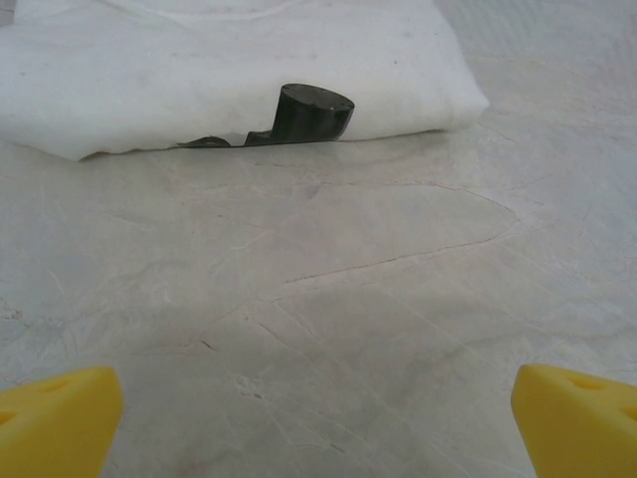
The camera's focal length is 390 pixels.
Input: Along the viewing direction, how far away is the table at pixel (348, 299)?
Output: 0.161m
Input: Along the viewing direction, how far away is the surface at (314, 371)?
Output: 0.144m
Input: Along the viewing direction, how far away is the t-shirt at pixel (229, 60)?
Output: 0.185m
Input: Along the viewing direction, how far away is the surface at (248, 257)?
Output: 0.172m
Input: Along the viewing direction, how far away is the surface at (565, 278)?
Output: 0.171m
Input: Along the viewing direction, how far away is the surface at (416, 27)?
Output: 0.206m
